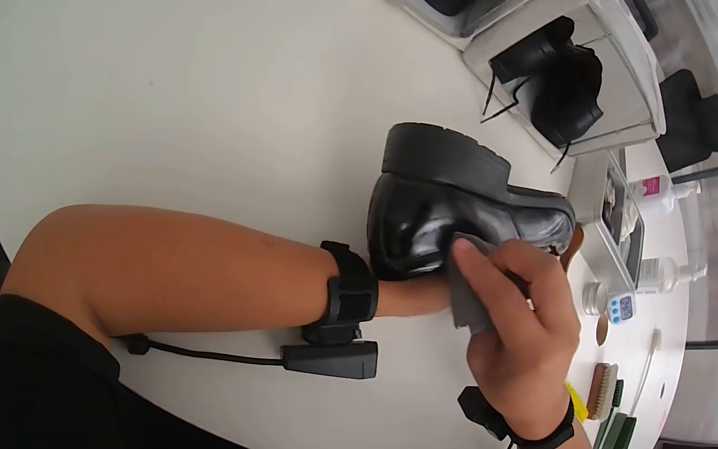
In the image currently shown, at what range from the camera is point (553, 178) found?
441mm

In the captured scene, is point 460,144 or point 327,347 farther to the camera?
point 327,347

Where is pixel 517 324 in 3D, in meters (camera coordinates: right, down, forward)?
(0.083, 0.053, 0.160)

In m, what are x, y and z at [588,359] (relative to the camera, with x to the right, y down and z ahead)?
(0.404, 0.241, 0.463)

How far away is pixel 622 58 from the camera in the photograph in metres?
0.244

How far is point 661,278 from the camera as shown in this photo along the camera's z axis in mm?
469

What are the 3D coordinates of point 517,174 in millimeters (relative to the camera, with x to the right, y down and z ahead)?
(207, -66, 407)

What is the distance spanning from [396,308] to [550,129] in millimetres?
358

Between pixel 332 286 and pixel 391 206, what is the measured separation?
63 millimetres

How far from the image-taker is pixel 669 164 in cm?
120.1

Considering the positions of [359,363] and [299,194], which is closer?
[359,363]

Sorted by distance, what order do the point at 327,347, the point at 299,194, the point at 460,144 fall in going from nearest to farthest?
the point at 460,144
the point at 327,347
the point at 299,194

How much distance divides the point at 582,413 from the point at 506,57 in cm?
55.8

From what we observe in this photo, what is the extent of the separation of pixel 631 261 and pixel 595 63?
1.174 ft

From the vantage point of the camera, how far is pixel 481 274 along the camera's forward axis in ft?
0.593

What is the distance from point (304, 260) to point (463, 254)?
9.6 centimetres

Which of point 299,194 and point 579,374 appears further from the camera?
point 579,374

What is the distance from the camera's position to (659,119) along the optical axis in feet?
0.905

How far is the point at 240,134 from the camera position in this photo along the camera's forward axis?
255 millimetres

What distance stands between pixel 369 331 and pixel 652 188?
68.0 cm

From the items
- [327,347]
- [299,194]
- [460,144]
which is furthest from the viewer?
[299,194]

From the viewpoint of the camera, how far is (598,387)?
1.446ft

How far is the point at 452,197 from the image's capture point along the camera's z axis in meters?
0.217
